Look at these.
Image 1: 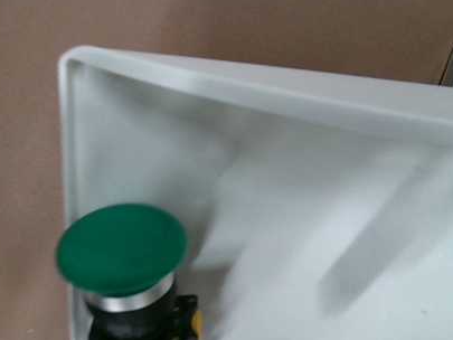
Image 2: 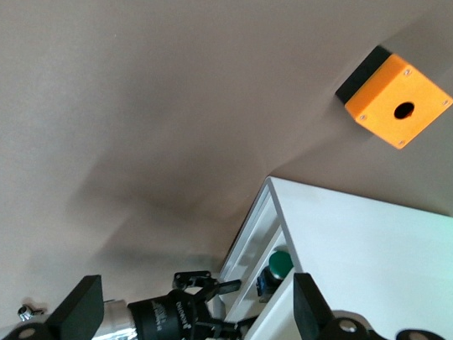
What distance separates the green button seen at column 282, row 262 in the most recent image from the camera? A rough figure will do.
Roughly 43cm.
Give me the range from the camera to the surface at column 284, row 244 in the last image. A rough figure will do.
The surface at column 284, row 244 in the last image sits about 42cm away.
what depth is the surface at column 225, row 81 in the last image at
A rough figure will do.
Close to 37cm.
